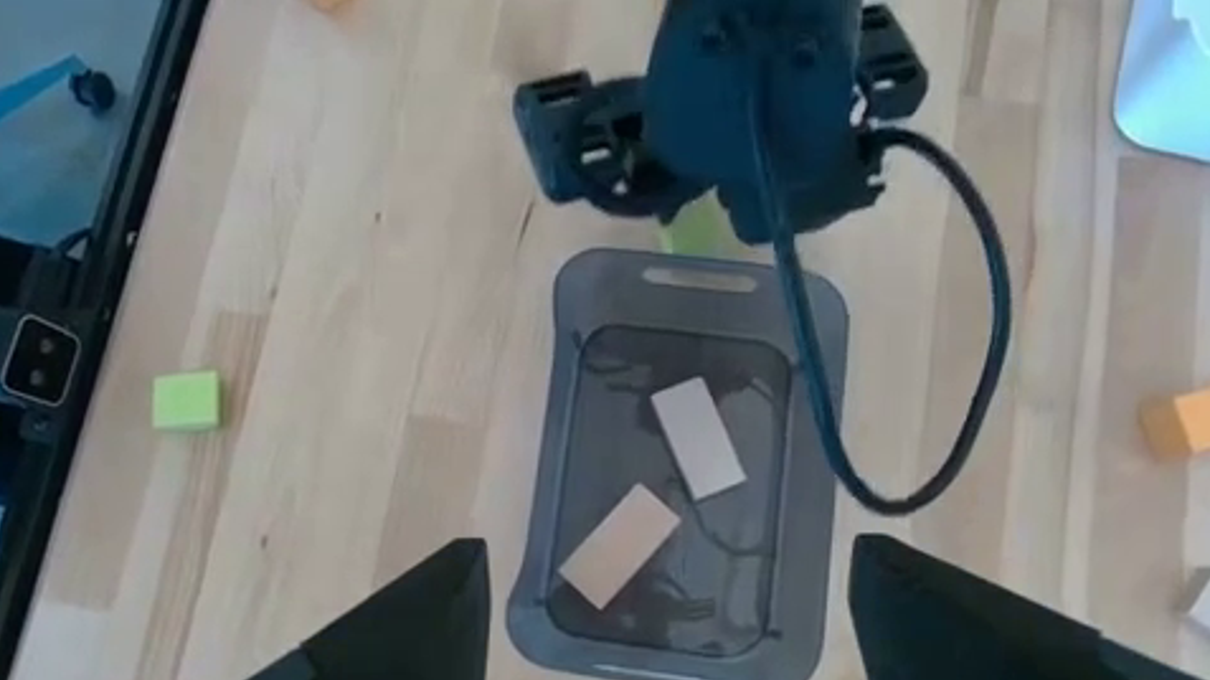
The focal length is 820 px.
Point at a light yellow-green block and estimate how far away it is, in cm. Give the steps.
Location: (181, 392)
Endpoints: (153, 400), (219, 400)
Span in pixels = 219 - 153 = 66 px
Actual span ≈ 3.7 cm
Depth = focal length × actual span / span in pixels = 820 × 3.7 / 66 = 46.0 cm
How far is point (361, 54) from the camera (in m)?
0.515
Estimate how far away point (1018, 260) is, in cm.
47.0
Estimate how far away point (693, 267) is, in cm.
40.1
